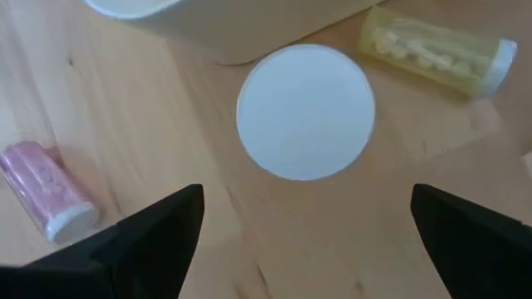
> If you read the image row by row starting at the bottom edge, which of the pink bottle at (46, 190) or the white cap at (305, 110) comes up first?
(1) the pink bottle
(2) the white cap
(1) the pink bottle
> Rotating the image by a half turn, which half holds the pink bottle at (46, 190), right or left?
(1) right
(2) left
(1) right
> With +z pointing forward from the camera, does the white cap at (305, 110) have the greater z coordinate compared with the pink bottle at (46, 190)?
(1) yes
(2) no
(2) no
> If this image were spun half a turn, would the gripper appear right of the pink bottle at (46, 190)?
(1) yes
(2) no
(2) no
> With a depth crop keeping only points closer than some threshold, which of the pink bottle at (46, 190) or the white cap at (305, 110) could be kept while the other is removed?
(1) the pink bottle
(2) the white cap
(2) the white cap
